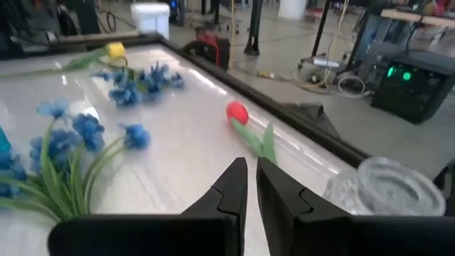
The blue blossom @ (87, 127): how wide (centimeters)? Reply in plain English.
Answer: To fit around the blue blossom @ (87, 127), the fingers should spread 2.4 cm.
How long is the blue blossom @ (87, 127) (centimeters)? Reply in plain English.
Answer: Measured end to end, the blue blossom @ (87, 127) is approximately 4.9 cm.
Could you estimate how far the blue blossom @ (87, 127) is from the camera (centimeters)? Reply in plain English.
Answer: Along the camera's viewing axis, the blue blossom @ (87, 127) is 26.7 cm out.
